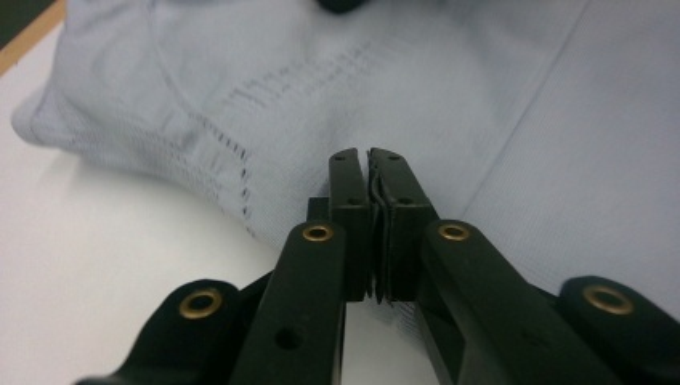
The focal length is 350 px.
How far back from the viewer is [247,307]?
6.6 centimetres

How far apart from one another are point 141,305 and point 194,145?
7.9 cm

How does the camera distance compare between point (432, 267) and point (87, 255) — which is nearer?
point (432, 267)

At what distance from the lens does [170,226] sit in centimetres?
16.7

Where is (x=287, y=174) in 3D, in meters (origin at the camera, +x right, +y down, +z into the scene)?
(-0.017, -0.006, 0.113)

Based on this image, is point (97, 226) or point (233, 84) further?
point (97, 226)

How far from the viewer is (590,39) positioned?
137mm

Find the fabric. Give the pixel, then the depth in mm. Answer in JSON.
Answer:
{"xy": [241, 103], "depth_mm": 128}

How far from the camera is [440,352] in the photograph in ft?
0.243

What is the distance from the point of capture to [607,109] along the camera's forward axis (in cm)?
12.3

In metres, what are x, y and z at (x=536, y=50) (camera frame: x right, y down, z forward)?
(0.078, -0.056, 0.137)

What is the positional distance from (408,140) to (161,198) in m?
0.129

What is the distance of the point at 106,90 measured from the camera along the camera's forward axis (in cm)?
14.4

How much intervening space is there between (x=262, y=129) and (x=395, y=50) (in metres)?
0.064

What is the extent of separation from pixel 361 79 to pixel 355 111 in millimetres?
16

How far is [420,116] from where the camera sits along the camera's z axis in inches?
5.05

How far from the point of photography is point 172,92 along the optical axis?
13.7cm
